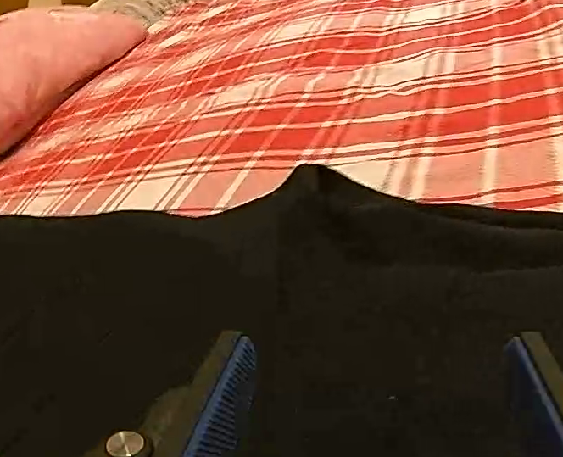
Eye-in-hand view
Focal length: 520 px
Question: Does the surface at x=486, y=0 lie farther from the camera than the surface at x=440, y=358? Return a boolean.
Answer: true

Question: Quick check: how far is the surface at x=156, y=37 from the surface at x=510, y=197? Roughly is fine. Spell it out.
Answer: ninety-two centimetres

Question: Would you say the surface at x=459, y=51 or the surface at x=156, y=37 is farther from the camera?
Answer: the surface at x=156, y=37

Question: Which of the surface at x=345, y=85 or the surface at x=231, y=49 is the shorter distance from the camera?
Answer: the surface at x=345, y=85

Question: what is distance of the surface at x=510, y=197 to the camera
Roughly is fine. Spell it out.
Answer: twenty-four centimetres

